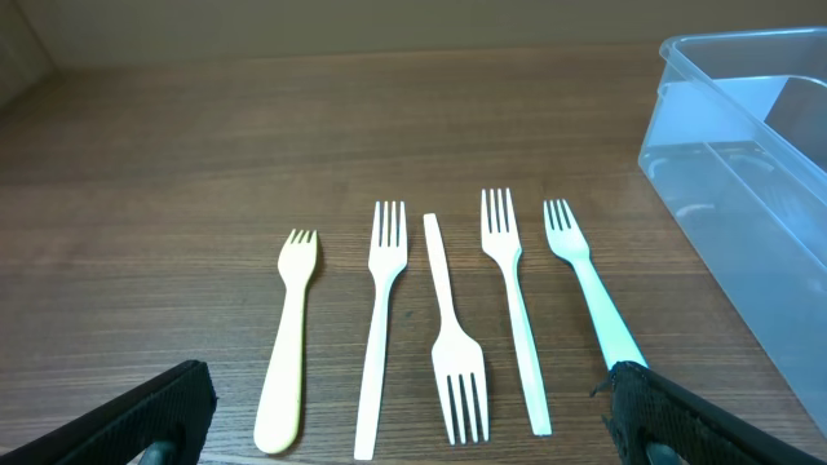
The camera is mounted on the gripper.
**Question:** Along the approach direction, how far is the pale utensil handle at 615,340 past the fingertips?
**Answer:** 116 millimetres

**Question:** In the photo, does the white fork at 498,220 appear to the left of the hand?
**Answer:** No

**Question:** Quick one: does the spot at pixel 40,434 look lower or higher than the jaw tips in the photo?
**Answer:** Lower

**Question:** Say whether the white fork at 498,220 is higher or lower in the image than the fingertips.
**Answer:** Higher

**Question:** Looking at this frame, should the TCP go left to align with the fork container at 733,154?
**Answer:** No

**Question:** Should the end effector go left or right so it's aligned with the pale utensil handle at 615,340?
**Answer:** Right

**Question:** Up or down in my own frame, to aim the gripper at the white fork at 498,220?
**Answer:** Down

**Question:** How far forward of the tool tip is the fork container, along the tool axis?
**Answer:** 167 millimetres

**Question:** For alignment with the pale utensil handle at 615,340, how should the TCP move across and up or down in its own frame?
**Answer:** 115 millimetres right, then 87 millimetres down

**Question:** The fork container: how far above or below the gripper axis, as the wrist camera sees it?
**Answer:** 8 millimetres up

